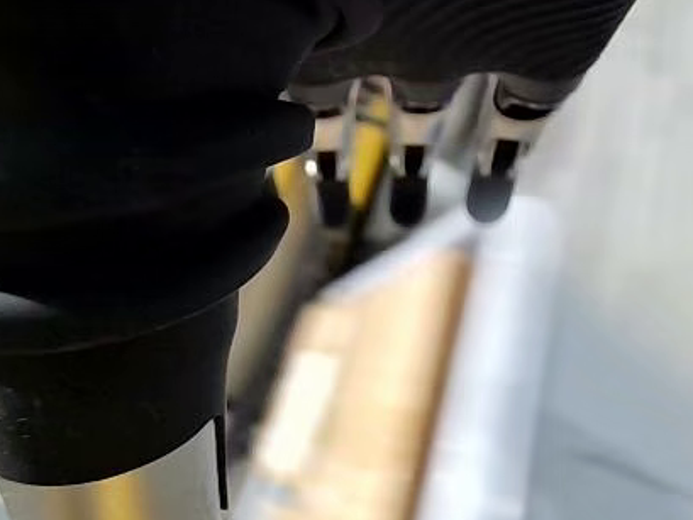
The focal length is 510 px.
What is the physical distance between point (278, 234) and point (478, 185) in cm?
10.9

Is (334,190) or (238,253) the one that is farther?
(334,190)

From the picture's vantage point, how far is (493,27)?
73mm

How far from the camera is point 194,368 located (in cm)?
6.6

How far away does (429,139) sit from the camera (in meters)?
0.16

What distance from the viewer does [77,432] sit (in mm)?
61

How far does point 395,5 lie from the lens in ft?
0.22

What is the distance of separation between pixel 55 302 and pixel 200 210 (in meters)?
0.02

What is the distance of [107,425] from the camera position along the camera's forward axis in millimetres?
62

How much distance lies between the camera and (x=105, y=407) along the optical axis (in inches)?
2.40

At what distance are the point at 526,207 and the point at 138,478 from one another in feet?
1.24

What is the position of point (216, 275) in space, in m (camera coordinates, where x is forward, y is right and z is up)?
(0.060, -0.015, -0.002)

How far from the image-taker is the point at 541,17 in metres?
0.07

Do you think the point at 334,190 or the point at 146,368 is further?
the point at 334,190

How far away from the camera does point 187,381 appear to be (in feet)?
0.22

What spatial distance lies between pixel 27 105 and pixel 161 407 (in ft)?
0.13

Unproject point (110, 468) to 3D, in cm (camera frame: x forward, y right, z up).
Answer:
(6.5, -3.0, -2.7)

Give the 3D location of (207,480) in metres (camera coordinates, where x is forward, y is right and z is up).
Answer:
(0.077, -0.021, -0.034)

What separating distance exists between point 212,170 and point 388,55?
0.04 metres

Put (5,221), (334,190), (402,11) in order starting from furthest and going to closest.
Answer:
(334,190) → (402,11) → (5,221)

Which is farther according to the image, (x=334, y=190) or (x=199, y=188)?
(x=334, y=190)

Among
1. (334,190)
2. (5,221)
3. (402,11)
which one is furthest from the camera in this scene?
(334,190)
